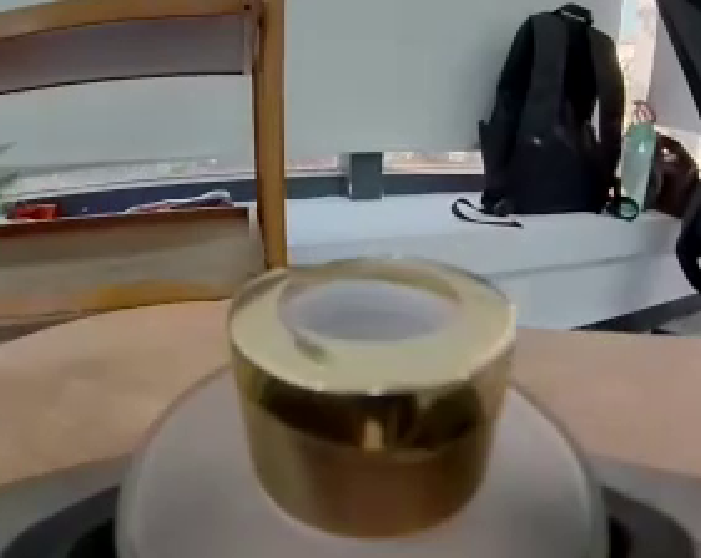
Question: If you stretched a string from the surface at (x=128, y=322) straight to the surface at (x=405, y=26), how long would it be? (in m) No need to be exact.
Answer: 0.80 metres

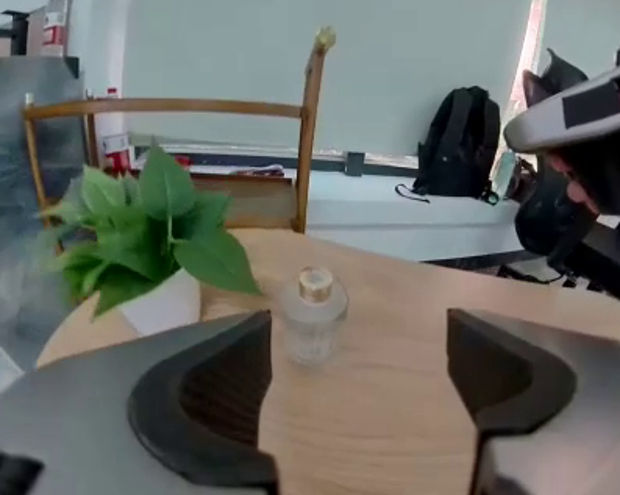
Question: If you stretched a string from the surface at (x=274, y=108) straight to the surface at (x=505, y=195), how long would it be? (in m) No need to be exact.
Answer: 1.17 metres

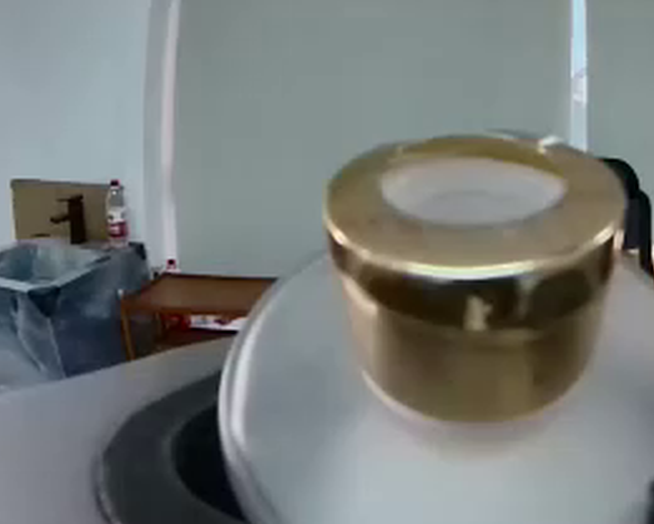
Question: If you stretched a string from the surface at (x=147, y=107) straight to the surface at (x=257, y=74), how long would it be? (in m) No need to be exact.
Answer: 0.47 metres

